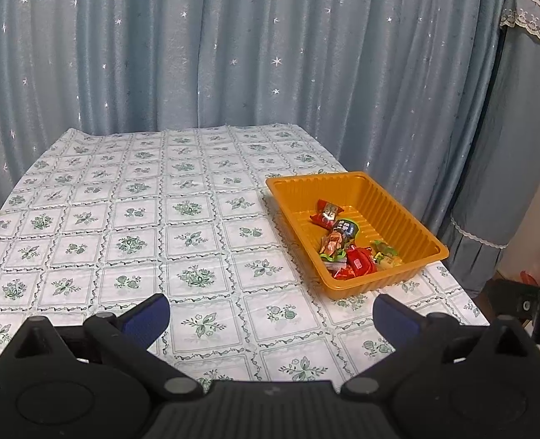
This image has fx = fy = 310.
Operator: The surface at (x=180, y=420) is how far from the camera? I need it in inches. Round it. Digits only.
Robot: 2
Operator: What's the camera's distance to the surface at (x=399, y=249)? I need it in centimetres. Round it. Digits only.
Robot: 50
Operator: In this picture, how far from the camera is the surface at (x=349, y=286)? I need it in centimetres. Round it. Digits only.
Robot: 36
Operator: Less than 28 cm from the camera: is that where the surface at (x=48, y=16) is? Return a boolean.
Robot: False
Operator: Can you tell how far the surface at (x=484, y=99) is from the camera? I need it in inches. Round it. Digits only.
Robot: 43
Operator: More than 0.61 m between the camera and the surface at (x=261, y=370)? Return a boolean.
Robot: False
